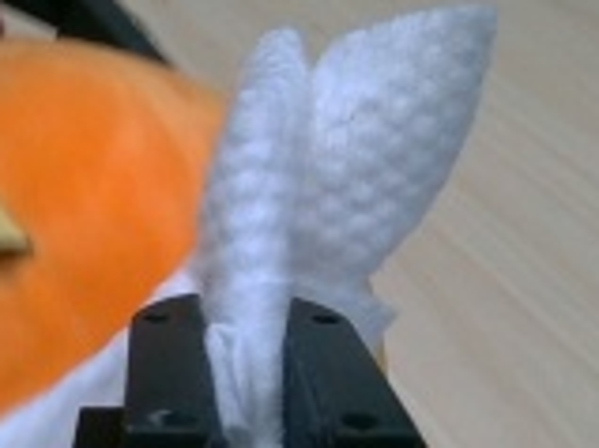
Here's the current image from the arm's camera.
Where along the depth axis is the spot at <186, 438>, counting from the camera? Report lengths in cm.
The camera sees the spot at <186, 438> at a depth of 7.0 centimetres.
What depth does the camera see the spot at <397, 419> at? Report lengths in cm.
Seen from the camera, the spot at <397, 419> lies at a depth of 7.6 centimetres.
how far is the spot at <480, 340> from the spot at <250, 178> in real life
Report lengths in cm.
The segment joining the spot at <250, 178> and the spot at <480, 340> has a length of 18.4 centimetres.
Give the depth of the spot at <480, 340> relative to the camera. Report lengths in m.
Along the camera's viewing axis, the spot at <480, 340> is 0.273 metres out.
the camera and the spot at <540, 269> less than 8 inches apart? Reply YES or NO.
NO
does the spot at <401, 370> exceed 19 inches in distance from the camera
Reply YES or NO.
NO
